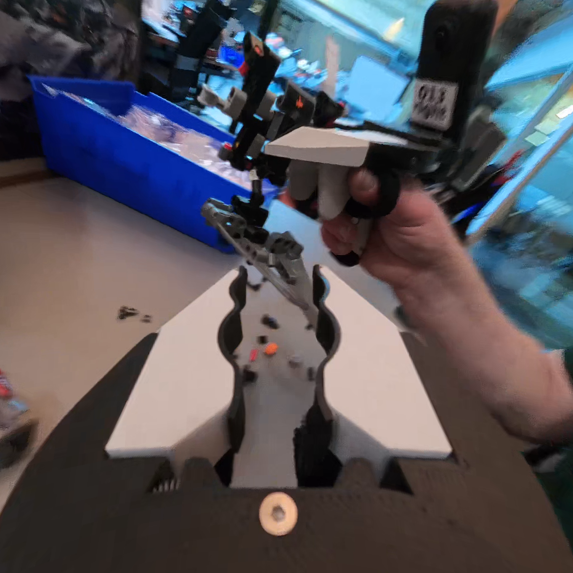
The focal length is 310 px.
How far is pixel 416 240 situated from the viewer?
0.26 m

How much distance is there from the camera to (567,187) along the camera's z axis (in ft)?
11.63

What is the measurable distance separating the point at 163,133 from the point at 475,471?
0.59 m

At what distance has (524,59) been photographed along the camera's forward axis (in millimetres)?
4862

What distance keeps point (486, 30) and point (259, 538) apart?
29.7cm

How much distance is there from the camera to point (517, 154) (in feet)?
13.71

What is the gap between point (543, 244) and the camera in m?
3.77

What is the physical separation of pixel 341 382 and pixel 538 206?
4725mm

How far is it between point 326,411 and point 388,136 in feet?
0.70

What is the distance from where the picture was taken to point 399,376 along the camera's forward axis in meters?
0.08

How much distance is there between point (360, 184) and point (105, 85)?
460 mm

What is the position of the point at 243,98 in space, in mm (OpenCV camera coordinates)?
(-24, -103, 176)

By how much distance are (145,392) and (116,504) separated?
0.03m

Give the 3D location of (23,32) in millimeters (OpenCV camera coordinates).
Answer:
(-289, -277, 345)

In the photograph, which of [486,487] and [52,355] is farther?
[52,355]

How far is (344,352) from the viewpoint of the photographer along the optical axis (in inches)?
3.35

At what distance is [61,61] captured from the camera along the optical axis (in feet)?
1.30

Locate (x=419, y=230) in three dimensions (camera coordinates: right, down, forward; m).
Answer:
(0.106, -0.043, 0.250)

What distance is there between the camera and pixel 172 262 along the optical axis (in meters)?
0.38
